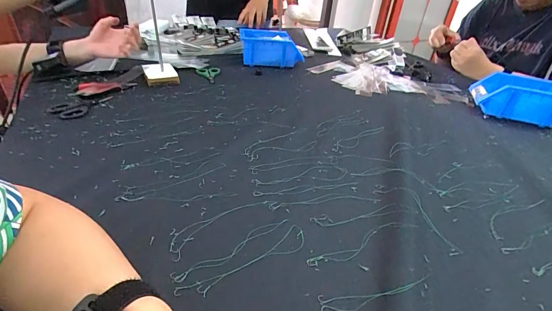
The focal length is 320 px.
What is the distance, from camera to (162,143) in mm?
519

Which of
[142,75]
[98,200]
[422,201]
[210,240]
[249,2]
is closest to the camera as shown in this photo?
[210,240]

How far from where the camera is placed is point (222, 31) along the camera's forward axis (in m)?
1.107

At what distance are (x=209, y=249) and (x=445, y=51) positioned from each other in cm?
101.3

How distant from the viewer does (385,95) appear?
80.6cm

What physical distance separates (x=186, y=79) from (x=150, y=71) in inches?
3.27

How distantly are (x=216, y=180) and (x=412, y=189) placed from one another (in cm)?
28.0

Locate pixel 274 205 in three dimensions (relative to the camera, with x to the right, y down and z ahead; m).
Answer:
(-0.001, 0.066, 0.418)

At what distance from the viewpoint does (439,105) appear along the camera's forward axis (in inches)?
30.92

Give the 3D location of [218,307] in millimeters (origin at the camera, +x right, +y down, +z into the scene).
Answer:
(-54, 141, 296)

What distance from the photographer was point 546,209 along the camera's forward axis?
46.0 centimetres

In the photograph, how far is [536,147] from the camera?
25.06 inches

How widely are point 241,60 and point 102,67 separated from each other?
0.358 metres

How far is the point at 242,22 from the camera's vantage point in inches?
49.17

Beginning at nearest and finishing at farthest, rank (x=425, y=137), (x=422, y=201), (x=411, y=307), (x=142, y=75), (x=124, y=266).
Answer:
(x=124, y=266) < (x=411, y=307) < (x=422, y=201) < (x=425, y=137) < (x=142, y=75)

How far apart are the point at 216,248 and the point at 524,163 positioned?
56.2 cm

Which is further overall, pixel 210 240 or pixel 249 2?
pixel 249 2

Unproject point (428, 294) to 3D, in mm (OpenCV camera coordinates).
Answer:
(152, 138, 316)

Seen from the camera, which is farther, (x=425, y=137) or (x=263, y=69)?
(x=263, y=69)

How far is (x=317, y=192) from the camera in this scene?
0.449 metres

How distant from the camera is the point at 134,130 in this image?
546mm

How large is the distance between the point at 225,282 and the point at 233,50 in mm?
765
